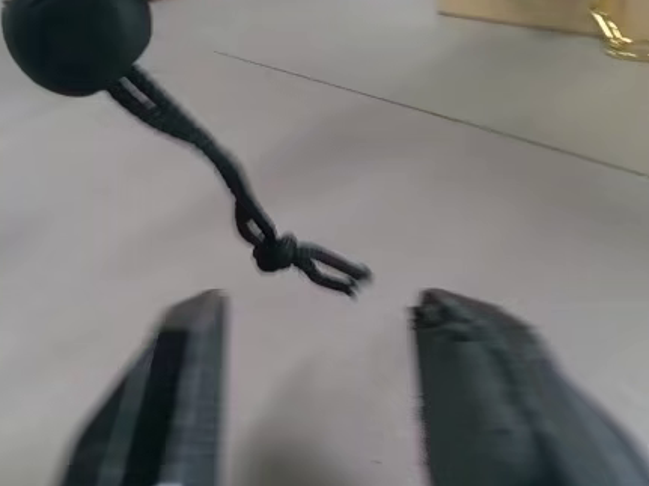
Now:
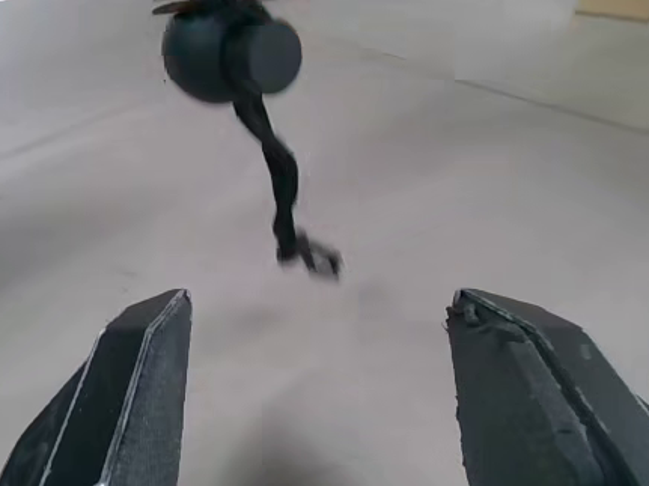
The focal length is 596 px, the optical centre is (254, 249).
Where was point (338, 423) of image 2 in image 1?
hidden
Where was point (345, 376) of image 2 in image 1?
hidden
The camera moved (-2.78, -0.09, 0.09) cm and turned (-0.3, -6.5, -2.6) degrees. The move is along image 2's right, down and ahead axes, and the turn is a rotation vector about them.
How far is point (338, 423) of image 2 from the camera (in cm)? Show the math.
Same point in image 1: hidden, so can't triangulate
Depth by eye ~ 12.4 cm
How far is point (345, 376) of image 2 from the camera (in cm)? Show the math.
Same point in image 1: hidden, so can't triangulate
Depth by eye ~ 13.2 cm
